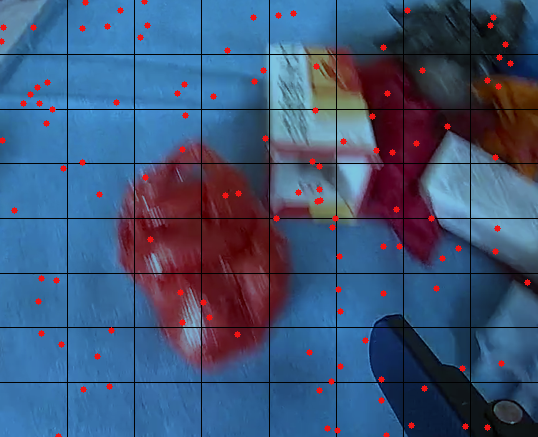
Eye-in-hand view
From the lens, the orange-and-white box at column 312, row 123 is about 7.7 inches away.
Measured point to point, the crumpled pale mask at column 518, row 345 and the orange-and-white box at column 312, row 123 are 5.4 inches apart.
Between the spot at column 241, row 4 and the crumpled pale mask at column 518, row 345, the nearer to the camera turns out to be the crumpled pale mask at column 518, row 345.
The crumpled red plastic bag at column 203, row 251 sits 6.3 inches from the camera.
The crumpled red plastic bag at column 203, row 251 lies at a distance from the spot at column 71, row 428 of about 4.2 inches.
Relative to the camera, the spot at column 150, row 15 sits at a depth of 13.4 inches.
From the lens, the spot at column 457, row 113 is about 8.8 inches away.
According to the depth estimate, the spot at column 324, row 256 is 8.3 inches from the camera.
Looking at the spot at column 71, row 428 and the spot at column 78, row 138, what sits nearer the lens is the spot at column 71, row 428.
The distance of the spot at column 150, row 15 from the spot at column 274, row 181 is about 9.2 inches.
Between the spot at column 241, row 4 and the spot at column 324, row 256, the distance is 9.5 inches.
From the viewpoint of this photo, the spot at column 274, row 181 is 7.9 inches away.
